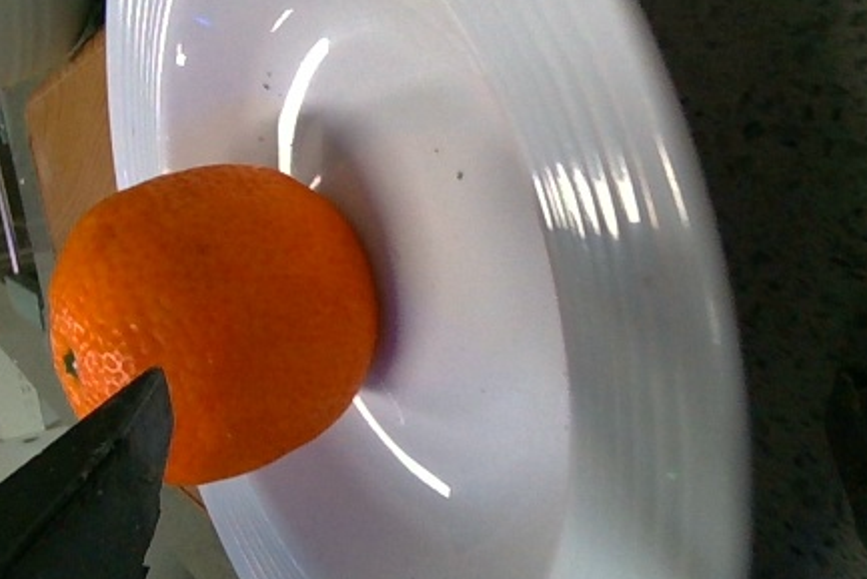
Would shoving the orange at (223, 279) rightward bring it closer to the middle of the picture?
yes
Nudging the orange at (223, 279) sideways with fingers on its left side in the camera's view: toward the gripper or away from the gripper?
toward the gripper
